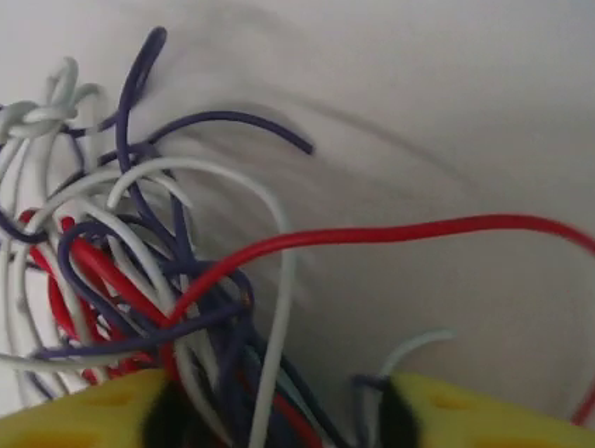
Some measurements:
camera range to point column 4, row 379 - 13.5 cm
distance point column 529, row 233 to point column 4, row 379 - 12.5 cm
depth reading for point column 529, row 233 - 10.4 cm
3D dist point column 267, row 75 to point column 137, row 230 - 4.3 cm
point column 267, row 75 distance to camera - 11.2 cm
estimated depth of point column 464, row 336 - 10.8 cm
